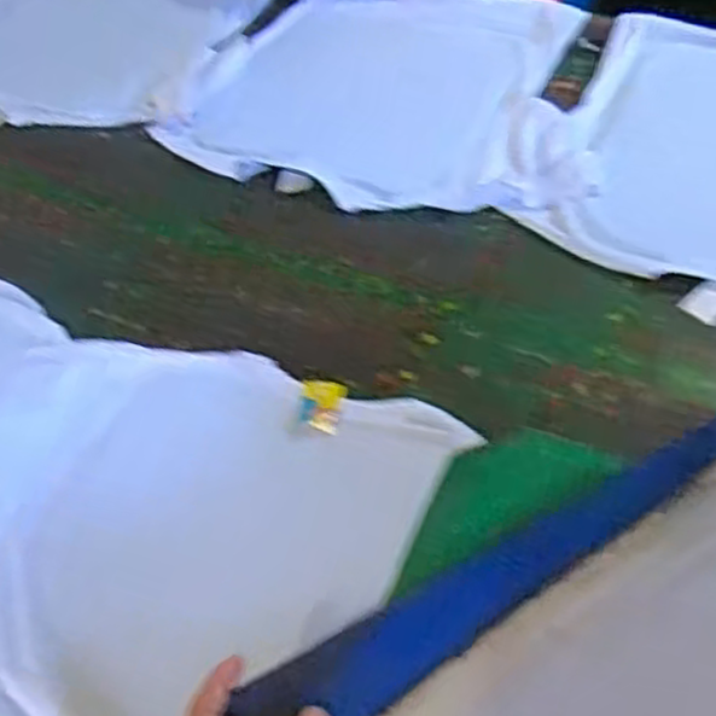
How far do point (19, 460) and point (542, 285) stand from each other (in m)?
0.575

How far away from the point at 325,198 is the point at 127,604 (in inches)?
22.93

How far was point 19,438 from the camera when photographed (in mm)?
897

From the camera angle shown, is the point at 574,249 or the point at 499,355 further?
the point at 574,249

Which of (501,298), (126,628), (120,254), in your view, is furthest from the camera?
(120,254)

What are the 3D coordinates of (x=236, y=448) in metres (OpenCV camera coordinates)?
(-0.115, 0.085, 0.873)

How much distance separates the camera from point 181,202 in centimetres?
117.1

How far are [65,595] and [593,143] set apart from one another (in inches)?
31.67

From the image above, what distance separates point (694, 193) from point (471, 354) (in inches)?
14.32

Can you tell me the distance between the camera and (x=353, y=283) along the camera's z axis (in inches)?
41.72

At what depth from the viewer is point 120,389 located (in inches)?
36.39

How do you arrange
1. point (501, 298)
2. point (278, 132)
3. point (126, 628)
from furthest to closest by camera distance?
1. point (278, 132)
2. point (501, 298)
3. point (126, 628)

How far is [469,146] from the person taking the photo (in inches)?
46.83

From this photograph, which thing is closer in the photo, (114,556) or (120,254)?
(114,556)

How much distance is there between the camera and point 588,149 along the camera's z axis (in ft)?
3.764

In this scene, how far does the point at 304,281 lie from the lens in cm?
107.3

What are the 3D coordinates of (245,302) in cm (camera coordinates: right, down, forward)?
(-12.9, -6.4, 105.8)

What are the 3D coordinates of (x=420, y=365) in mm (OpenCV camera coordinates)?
(66, 7, 965)

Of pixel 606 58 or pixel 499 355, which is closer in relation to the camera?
pixel 499 355

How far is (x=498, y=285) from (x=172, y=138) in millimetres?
510

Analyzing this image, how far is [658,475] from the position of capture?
1.939ft

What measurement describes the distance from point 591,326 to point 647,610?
1.645 ft

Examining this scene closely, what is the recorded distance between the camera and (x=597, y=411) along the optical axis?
919mm
